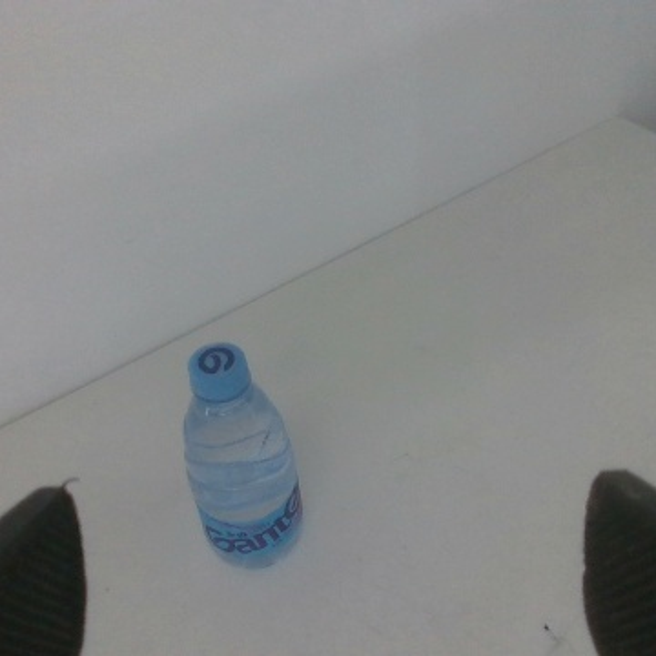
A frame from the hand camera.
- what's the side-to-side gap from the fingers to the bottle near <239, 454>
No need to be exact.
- left 41 millimeters
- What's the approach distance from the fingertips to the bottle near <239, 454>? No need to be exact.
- approximately 297 millimeters
